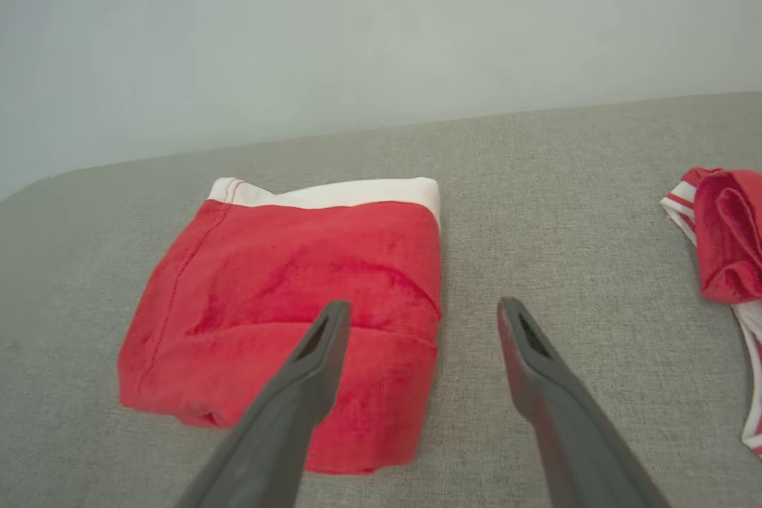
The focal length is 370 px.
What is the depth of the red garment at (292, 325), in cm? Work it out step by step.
Real size ≈ 16.1 cm
Edges: (130, 325), (437, 325)
Apparent size = 437 - 130 = 307 px
Distance = focal length * real size / apparent size = 370 * 16.1 / 307 = 19.4 cm
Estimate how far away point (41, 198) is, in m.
0.423
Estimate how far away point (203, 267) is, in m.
0.199
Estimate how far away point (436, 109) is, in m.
0.522
